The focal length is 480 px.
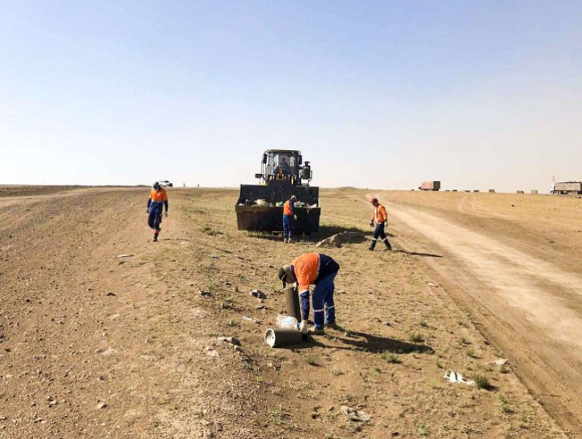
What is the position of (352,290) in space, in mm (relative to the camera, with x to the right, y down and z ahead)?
(1618, 1845, 12492)

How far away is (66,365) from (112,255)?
8.05m

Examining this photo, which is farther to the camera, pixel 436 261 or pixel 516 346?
pixel 436 261

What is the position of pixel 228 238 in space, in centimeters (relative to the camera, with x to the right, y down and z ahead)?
(-253, 77, 1933)

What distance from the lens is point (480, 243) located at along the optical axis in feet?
71.3

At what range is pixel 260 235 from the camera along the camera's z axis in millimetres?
20016

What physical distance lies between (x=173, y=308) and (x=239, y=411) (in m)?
3.98

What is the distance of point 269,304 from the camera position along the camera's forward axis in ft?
35.7

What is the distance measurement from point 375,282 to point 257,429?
862 centimetres

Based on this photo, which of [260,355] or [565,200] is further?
[565,200]

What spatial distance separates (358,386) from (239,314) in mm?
3420

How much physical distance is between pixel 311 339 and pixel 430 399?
252 centimetres

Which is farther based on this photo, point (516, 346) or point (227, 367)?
point (516, 346)

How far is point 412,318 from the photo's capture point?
10.3m

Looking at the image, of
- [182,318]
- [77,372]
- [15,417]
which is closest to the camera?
[15,417]

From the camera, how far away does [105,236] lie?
1898cm

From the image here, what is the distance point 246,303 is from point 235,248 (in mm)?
6684

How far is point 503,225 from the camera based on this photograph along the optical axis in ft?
96.0

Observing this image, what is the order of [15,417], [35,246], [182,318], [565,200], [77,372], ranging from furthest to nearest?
[565,200], [35,246], [182,318], [77,372], [15,417]

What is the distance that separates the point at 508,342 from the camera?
9039 mm

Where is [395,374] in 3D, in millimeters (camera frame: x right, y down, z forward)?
(1635, 2435, 7512)

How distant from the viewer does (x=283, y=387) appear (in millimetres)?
6746

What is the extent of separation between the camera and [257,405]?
6008mm
